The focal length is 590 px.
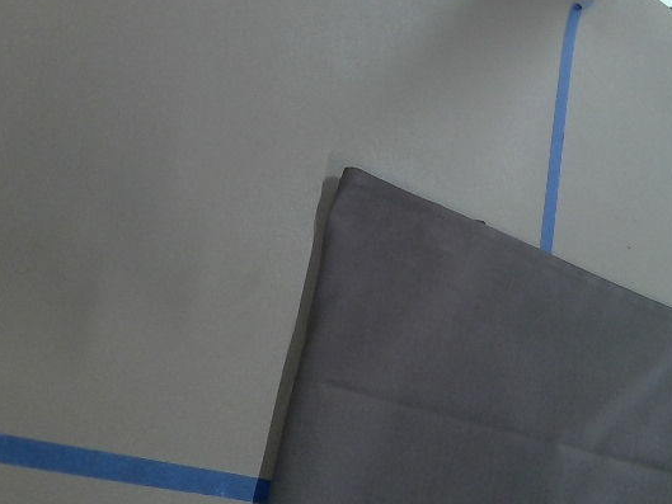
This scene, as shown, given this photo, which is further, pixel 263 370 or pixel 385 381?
pixel 385 381

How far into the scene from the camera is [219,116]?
0.281m

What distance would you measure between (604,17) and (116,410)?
0.413 meters

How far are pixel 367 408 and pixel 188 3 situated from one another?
21.4 centimetres

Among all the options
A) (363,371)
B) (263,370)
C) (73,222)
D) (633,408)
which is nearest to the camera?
(73,222)

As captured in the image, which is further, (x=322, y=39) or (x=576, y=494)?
(x=576, y=494)

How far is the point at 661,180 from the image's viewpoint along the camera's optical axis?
42.3cm

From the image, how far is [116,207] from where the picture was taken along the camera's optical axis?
25.2cm

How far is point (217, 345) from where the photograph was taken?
0.261m

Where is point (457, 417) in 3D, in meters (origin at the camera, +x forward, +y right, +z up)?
(0.310, 0.064, -0.087)

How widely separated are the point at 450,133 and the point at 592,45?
0.514ft

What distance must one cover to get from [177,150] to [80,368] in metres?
0.102

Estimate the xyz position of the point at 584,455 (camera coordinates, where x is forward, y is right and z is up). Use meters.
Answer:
(0.345, 0.146, -0.119)

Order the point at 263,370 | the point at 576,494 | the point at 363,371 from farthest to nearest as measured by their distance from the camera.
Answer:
1. the point at 576,494
2. the point at 363,371
3. the point at 263,370

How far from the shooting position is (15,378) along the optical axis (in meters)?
0.225

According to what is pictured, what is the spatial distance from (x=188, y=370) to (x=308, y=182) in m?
0.107

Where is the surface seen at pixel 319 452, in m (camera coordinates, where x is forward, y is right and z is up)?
(0.272, -0.008, -0.093)

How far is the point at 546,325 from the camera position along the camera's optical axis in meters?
0.350

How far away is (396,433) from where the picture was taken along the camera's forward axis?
29.2cm

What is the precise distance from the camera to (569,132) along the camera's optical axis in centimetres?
38.9

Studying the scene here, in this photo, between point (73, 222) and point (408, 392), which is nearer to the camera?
point (73, 222)

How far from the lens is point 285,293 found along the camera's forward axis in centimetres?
27.9

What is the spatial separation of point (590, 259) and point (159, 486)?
0.937 feet
